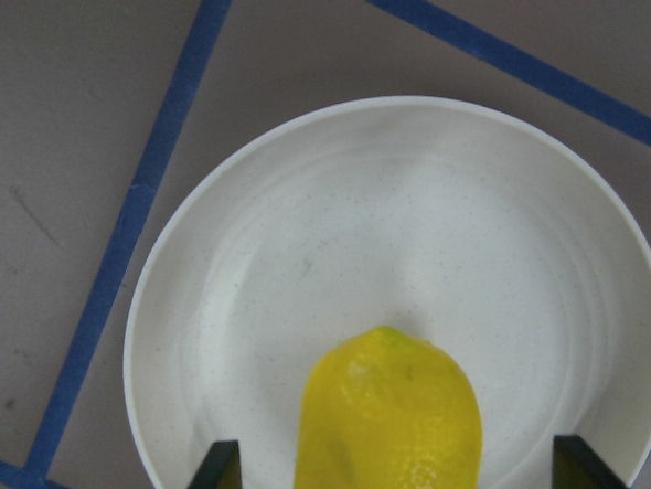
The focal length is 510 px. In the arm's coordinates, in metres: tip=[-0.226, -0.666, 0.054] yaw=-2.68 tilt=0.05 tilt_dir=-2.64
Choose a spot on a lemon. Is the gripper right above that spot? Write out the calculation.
Lemon: pixel (388, 442)
Spot straight below the gripper: (393, 449)
Error right in the picture ≈ -0.003 m
Error up in the picture ≈ 0.008 m
Picture right, in the arm's axes = (cos(yaw), sin(yaw)) = (cos(-2.68), sin(-2.68)) = (-0.895, -0.445)
Picture up, in the arm's axes = (-sin(yaw), cos(yaw)) = (0.445, -0.895)
Move = error right × picture right + error up × picture up = -0.003 × (-0.895, -0.445) + 0.008 × (0.445, -0.895) = (0.006, -0.006) m
New position = tip + move = (-0.226, -0.666) + (0.006, -0.006) = (-0.220, -0.672) m
Length of the move = √(0.006² + (-0.006)²) = 0.008 m
Lined up (within 0.02 m)? 0.008 < 0.02, so yes
